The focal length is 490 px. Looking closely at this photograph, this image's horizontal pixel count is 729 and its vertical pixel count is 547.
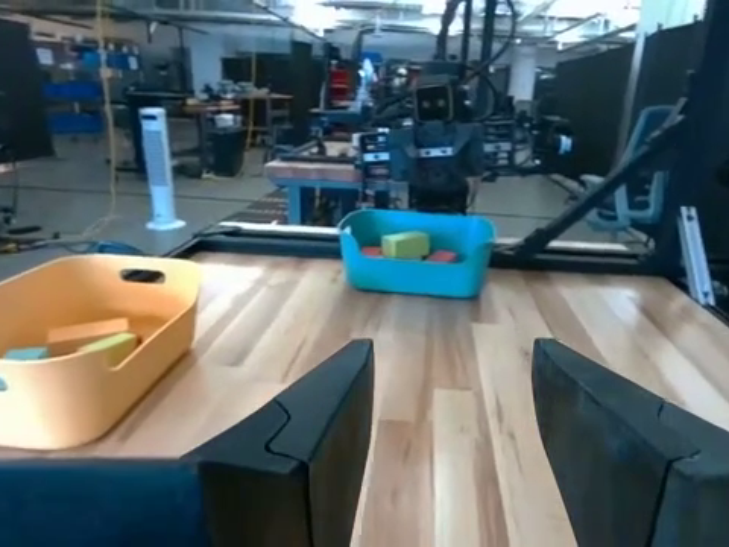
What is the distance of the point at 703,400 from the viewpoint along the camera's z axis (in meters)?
0.410

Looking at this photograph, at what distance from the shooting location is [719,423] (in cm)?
37.9

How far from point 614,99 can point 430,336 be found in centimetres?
363.8

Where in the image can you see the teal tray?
[416, 254]

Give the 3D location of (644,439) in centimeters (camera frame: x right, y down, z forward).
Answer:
(3.7, 2.2, 6.1)

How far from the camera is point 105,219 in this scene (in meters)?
4.045

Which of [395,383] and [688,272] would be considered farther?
[688,272]

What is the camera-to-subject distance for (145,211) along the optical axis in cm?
427.8

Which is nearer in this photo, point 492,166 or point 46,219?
point 492,166

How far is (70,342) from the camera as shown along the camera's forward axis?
45.3 cm

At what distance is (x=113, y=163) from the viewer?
16.563ft

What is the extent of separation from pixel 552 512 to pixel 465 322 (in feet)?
0.915

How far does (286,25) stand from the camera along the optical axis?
15.591 ft

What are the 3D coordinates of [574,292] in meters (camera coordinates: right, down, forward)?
(0.289, 0.026, 0.652)

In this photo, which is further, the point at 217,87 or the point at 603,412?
the point at 217,87

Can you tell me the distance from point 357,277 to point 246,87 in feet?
15.909

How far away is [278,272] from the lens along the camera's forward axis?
28.03 inches

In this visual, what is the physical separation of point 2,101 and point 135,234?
1.654m
